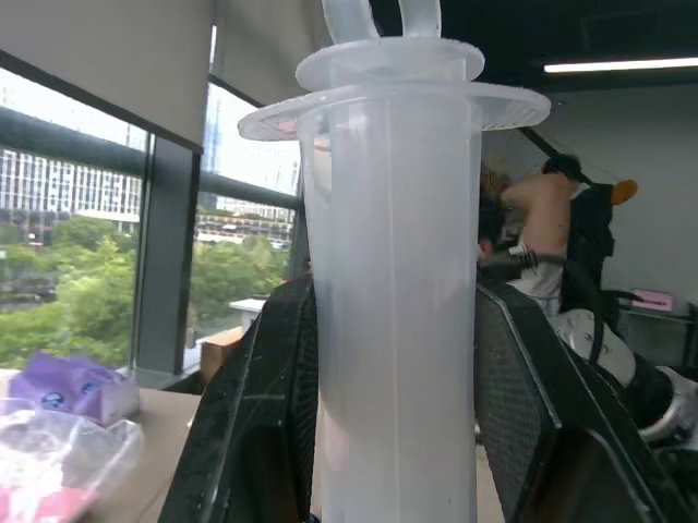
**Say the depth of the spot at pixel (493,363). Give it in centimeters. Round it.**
8

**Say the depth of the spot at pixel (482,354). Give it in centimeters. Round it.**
8

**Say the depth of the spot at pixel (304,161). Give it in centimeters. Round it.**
9

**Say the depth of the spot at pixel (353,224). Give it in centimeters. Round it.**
8

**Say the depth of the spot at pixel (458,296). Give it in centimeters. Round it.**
8

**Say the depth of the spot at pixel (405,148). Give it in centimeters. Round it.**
8

